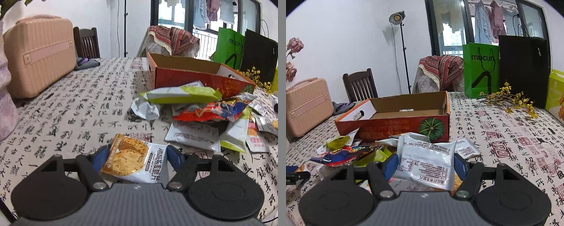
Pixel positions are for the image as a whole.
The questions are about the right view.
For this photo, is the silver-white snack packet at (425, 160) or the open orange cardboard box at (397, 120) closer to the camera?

silver-white snack packet

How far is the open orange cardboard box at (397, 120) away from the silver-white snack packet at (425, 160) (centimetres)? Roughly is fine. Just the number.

17

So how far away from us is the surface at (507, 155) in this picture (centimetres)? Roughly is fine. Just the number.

23

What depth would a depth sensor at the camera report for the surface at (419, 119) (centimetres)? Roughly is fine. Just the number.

27

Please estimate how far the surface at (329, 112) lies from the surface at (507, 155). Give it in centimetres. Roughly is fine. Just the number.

80

